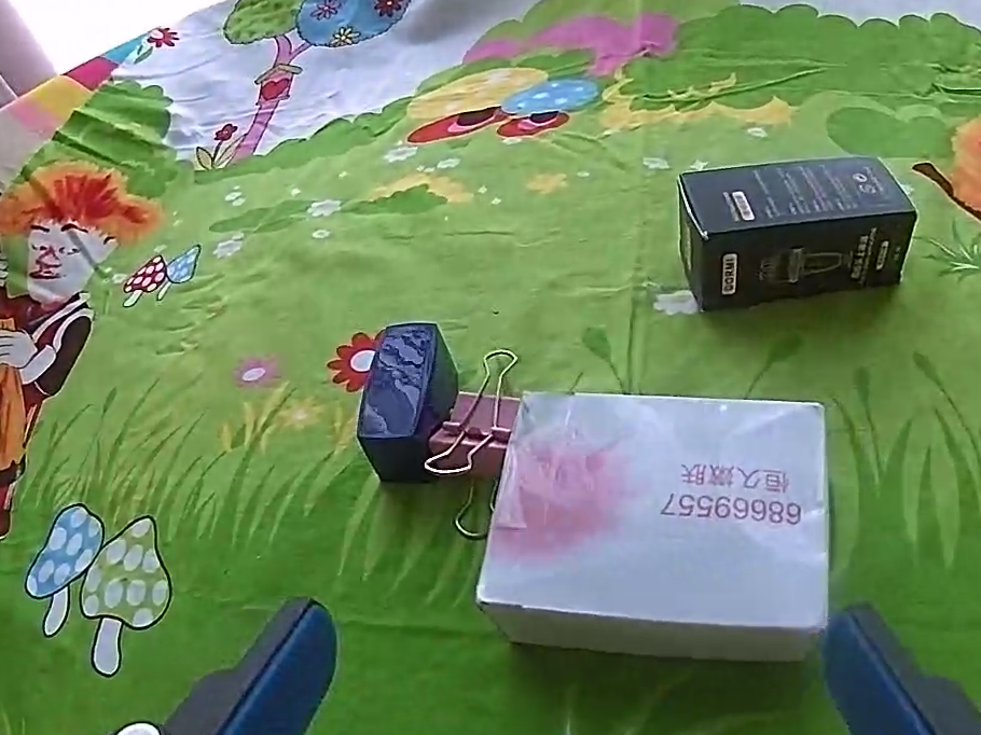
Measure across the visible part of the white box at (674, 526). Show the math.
Actual size ≈ 8.8 cm
Edges: (491, 518), (828, 534)
Apparent size = √((828 − 491)² + (534 − 518)²) = 337 px
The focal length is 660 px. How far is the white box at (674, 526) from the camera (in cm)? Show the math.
Depth = focal length × actual size ÷ apparent size = 660 × 8.8 ÷ 337 = 17.2 cm
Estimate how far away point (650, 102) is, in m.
0.335
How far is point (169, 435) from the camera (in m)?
0.257
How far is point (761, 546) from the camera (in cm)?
15.6
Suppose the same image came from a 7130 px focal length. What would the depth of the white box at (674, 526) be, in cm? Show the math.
Depth = focal length × actual size ÷ apparent size = 7130 × 8.8 ÷ 337 = 186.2 cm
